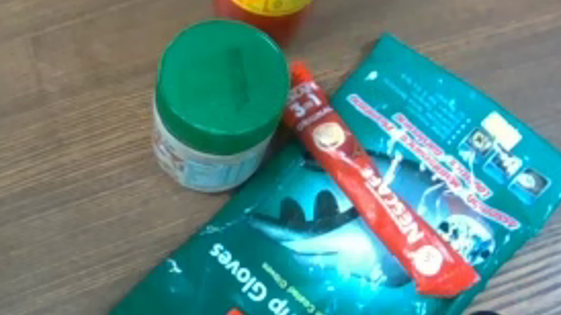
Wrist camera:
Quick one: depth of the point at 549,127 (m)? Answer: roughly 0.450 m
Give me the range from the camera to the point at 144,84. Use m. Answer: roughly 0.409 m
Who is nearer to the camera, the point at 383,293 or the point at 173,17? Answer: the point at 383,293
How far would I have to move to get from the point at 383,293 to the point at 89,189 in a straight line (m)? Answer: roughly 0.171 m
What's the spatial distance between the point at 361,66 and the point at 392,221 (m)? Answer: roughly 0.103 m
